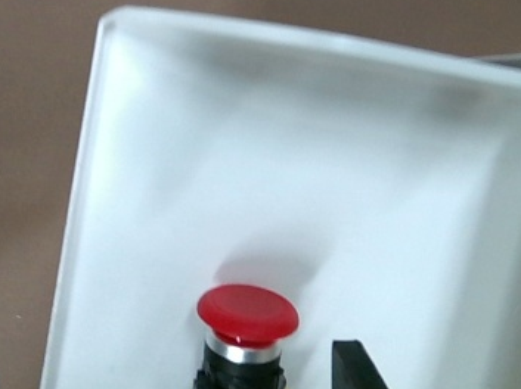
- the button at <242, 388> distance from lens: 8.0 inches
- wrist-cam TCP alignment to the button at <242, 388>: 1.0 inches right; 1.2 inches down
